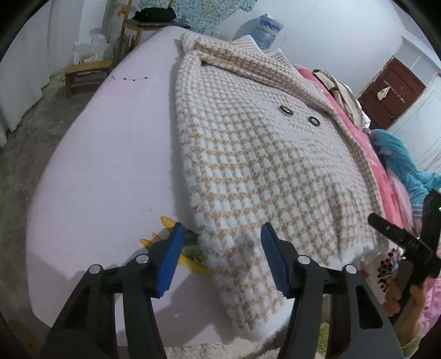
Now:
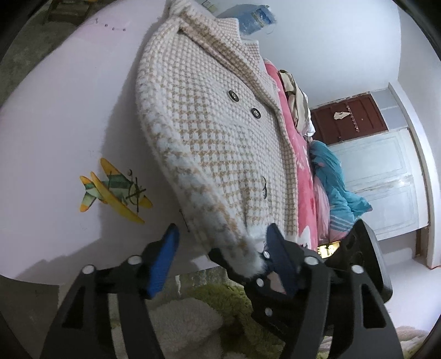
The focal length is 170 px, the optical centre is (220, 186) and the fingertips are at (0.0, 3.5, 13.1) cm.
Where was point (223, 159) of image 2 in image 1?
[305, 180]
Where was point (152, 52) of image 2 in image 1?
[184, 89]
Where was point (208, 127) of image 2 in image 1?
[277, 148]
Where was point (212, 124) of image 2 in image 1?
[281, 143]
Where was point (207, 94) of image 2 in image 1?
[261, 113]
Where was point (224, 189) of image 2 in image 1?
[313, 216]
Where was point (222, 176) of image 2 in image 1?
[308, 201]
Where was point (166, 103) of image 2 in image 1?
[222, 138]
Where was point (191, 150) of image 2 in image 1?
[266, 182]
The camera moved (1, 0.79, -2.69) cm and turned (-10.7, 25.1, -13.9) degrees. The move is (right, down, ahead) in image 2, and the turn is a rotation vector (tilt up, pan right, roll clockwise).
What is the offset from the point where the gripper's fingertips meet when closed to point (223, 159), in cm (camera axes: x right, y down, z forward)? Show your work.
In image 1: (305, 180)
Lens distortion: small
With the camera's turn undone = (305, 180) rotated by (10.7, -25.1, 13.9) degrees = (228, 160)
Parallax in x = 228 − 223 = 5 px, too small to triangulate
Depth by eye ≈ 20.2 cm
Right of the camera = (x − centre x) × depth / focal length = (223 − 220) × 20.2 / 170 = 0.4 cm
Down from the camera = (y − centre y) × depth / focal length = (159 − 186) × 20.2 / 170 = -3.2 cm
From the fingertips = (right, down, depth) − fingertips = (0.4, -3.2, 20.2) − (0.0, 3.5, 13.1) = (0.4, -6.7, 7.1) cm
If I closed now, would that point be between the fingertips? no
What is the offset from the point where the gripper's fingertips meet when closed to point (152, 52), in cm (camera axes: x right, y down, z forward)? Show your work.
In image 1: (184, 89)
Lens distortion: too large to triangulate
Depth by eye ≈ 15.0 cm
Right of the camera ≈ -8.5 cm
Down from the camera ≈ -16.7 cm
From the fingertips = (right, down, depth) − fingertips = (-8.5, -16.7, 15.0) − (0.0, 3.5, 13.1) = (-8.5, -20.2, 1.9) cm
If I closed now, would that point be between the fingertips? no
